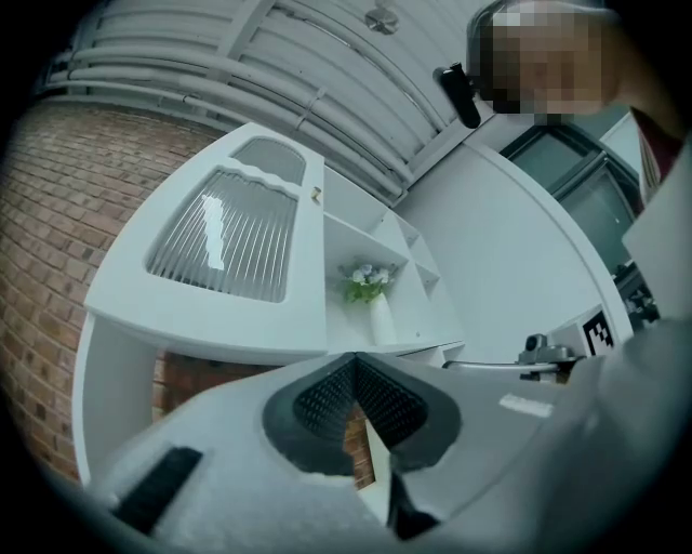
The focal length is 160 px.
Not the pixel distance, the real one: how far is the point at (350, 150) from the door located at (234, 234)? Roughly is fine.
Approx. 1.14 meters.

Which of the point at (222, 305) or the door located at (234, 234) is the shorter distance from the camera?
The point at (222, 305).

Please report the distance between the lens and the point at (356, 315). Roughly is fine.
Approx. 0.63 meters.

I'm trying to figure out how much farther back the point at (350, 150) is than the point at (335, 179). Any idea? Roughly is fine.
Approx. 0.39 meters.

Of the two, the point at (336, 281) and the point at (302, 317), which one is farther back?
The point at (336, 281).

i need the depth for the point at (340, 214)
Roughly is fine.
Approx. 0.75 meters.

